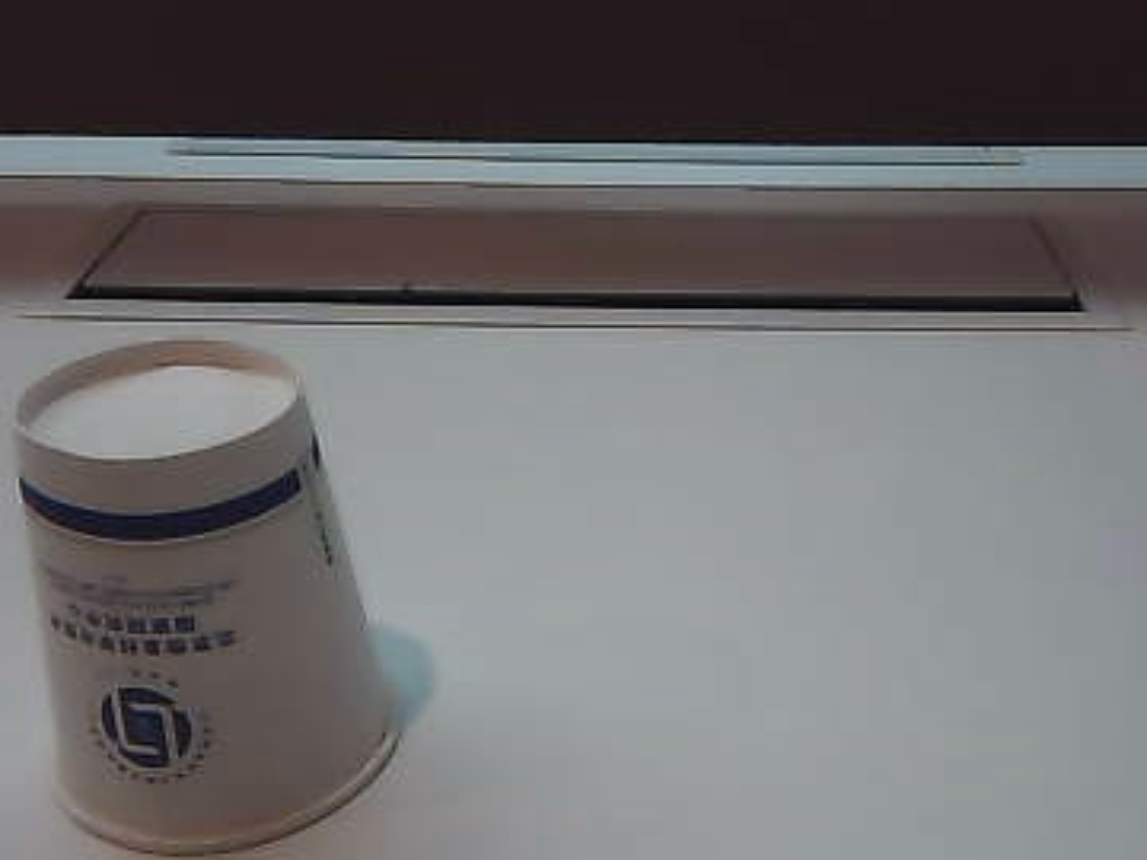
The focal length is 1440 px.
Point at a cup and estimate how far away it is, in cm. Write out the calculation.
Pixel: (199, 603)
Edge pixels: (172, 340), (244, 847)
Size in pixels = √((244 − 172)² + (847 − 340)²) = 512 px
Real size ≈ 10.7 cm
Depth = focal length × real size ÷ size in pixels = 1440 × 10.7 ÷ 512 = 30.1 cm
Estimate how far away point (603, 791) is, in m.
0.320
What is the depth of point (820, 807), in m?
0.316
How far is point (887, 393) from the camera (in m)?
0.490
